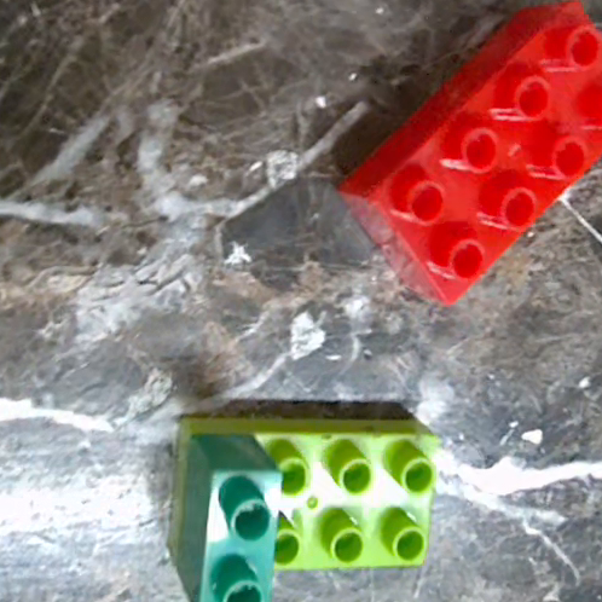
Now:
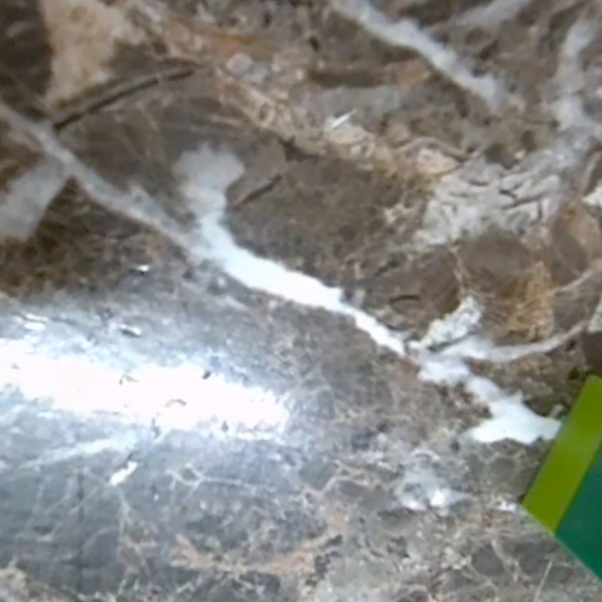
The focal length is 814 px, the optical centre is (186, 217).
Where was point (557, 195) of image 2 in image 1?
[197, 267]
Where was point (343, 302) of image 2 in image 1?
[36, 408]
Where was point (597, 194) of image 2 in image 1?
[237, 253]
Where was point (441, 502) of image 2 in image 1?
hidden
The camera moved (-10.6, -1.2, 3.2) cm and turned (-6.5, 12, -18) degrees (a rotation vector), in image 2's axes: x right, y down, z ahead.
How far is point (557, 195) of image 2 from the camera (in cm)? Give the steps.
Same point in image 1: (197, 267)
Lens distortion: small
Corrected for the turn = (197, 267) rotated by (6.5, -12, 18) degrees = (25, 150)
Disparity in x = 25 − 557 = -532 px
Pixels from centre = 25 − 186 = -161 px
Depth = (focal length × move right − pixels from centre × move ahead) / disparity = (814 × (-10.6) − (-161) × 3.2) / (-532) = (-8628.4 − (-515.2)) / (-532) = -8113.2 / (-532) = 15.3 cm
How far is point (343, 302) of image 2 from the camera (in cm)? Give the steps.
Same point in image 1: (36, 408)
Lens distortion: small, but non-square pixels can throw off triangulation
Depth by eye ≈ 14.2 cm
